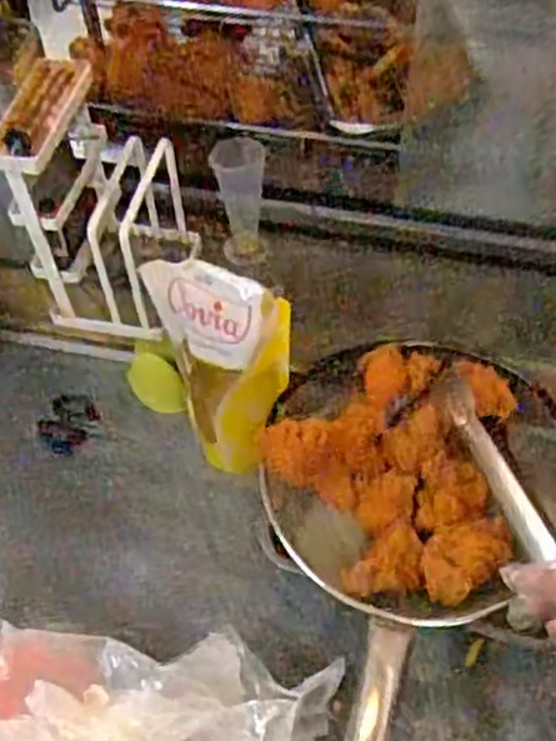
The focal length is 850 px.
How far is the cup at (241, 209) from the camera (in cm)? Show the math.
Endpoints: (236, 136), (236, 265)
True size ≈ 13.5 cm
Size in the image = 265 - 136 = 129 px
Depth = focal length * true size / size in the image = 850 * 13.5 / 129 = 89.0 cm
